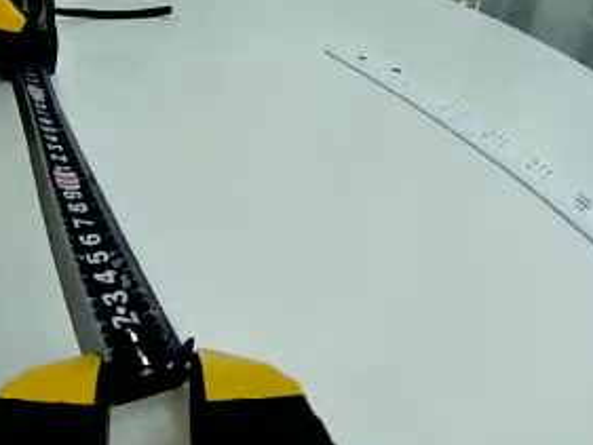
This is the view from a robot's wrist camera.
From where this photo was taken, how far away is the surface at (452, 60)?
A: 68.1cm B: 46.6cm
B
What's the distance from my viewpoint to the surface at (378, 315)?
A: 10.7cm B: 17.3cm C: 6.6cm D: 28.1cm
B
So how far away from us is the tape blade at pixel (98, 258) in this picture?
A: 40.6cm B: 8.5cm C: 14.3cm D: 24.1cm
C
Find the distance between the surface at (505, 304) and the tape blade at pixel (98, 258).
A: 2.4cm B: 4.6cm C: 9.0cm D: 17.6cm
D
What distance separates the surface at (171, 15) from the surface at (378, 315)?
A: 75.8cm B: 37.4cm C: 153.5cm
B
